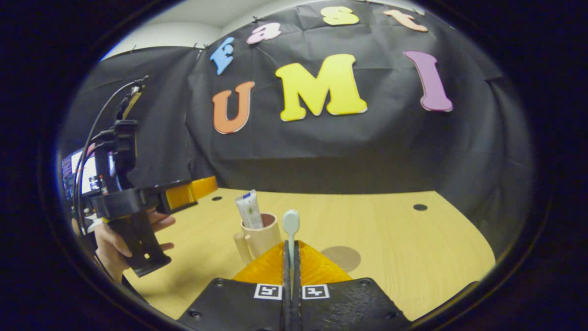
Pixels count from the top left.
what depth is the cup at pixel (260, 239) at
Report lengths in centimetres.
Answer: 24.1 centimeters
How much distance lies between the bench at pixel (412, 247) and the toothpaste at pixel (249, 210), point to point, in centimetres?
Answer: 33.3 centimeters
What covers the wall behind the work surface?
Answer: Black cloth with colourful letters
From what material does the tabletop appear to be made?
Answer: The tabletop appears to be made of light-coloured wood or a wood-effect laminate.
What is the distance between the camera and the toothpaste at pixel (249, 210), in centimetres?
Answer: 24.5 centimeters
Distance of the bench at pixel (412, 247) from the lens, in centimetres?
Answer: 21.4 centimeters
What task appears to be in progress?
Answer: Handling a toothbrush with a gripper
